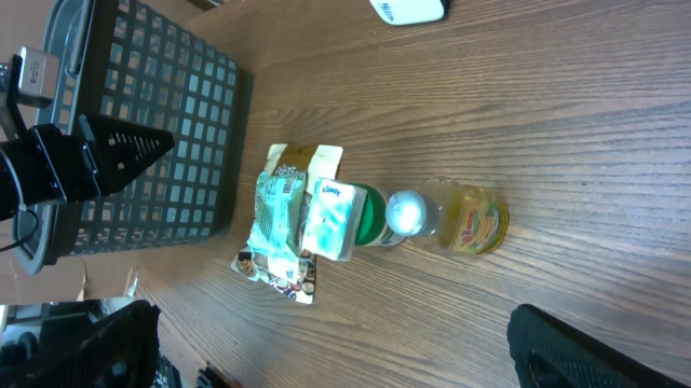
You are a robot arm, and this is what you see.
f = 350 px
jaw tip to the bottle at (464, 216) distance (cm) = 19.3
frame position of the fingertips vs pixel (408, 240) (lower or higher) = lower
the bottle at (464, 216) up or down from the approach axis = down
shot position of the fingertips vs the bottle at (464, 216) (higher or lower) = lower
